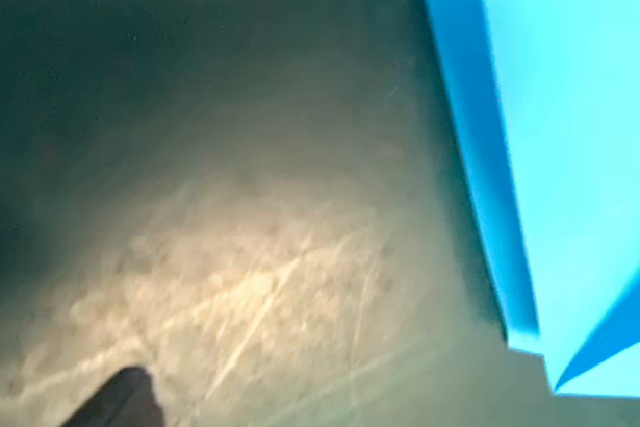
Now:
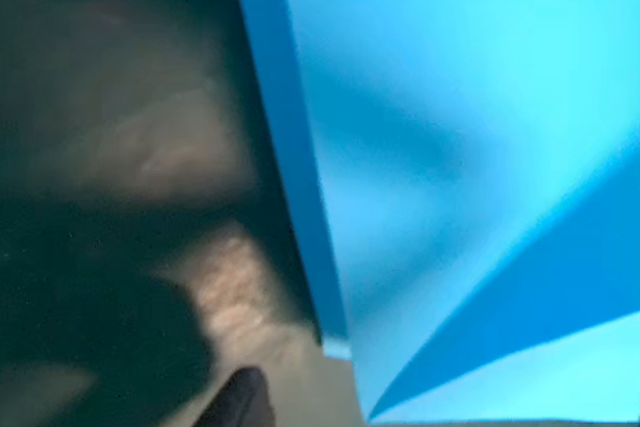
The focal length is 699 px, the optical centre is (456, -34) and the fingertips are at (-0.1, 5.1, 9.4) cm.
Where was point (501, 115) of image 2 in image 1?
[611, 184]
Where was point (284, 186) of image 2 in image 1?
[484, 244]
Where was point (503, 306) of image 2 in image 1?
[634, 310]
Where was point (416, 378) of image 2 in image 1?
[581, 362]
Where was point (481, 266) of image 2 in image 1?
[620, 284]
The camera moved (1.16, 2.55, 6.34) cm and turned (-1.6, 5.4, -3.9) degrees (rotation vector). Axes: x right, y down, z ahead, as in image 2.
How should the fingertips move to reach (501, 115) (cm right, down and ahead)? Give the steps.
Match in image 1: (611, 184)
Lens distortion: small, but non-square pixels can throw off triangulation
Estimated depth ≈ 11.7 cm
Right of the camera ≈ 0.8 cm
Down from the camera ≈ 2.3 cm
Offset = (right, down, depth) − fingertips = (0.8, 2.3, 11.7) − (-0.1, 5.1, 9.4) = (0.9, -2.8, 2.3) cm
Would the fingertips close on that exact spot? no
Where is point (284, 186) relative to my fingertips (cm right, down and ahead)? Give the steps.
Match in image 1: (484, 244)
Lens distortion: small
With the camera's turn undone = (484, 244) rotated by (1.6, -5.4, 3.9) degrees = (400, 221)
Parallax in x = 400 − 284 = 116 px
Pixels from centre = 400 − 456 = -56 px
Depth = (focal length × move right − pixels from centre × move ahead) ÷ parallax = (699 × 1.16 − (-56) × 6.34) ÷ 116 = (810.84 − (-355.04)) ÷ 116 = 1165.88 ÷ 116 = 10.1 cm
Right of the camera ≈ -2.5 cm
Down from the camera ≈ 3.0 cm
Offset = (right, down, depth) − fingertips = (-2.5, 3.0, 10.1) − (-0.1, 5.1, 9.4) = (-2.4, -2.1, 0.7) cm
Would the fingertips close on that exact spot? no
